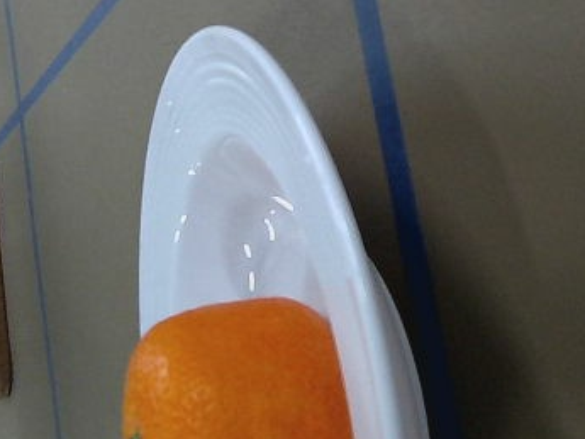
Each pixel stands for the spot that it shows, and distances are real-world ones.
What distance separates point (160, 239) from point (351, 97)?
11.1 cm

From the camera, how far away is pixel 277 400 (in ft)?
0.578

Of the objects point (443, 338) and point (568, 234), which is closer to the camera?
point (568, 234)

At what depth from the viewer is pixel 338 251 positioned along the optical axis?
0.516 feet

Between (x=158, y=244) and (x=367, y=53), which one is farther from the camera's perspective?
(x=158, y=244)

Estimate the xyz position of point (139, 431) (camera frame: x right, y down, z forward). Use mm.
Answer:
(-35, 48, 186)

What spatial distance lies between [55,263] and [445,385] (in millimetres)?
371

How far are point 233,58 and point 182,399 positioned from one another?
92 millimetres

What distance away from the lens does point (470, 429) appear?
0.665 feet

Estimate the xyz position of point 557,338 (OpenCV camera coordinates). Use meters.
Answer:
(0.059, 0.026, 0.176)

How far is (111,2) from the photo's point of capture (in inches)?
15.50

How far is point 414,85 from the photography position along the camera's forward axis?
207mm

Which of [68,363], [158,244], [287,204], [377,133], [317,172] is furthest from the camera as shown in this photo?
[68,363]

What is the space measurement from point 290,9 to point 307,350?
12.1cm

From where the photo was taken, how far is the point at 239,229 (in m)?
0.275

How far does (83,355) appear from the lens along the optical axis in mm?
487

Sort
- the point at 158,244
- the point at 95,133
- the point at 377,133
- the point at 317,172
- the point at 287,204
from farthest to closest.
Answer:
the point at 95,133, the point at 158,244, the point at 287,204, the point at 377,133, the point at 317,172

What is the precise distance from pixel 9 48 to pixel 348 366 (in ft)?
1.625

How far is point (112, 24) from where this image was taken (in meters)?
0.394

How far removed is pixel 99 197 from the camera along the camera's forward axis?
436mm

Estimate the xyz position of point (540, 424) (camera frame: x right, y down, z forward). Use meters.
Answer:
(0.057, 0.047, 0.183)

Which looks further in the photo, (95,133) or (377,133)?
(95,133)

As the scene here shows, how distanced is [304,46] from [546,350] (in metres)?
0.124
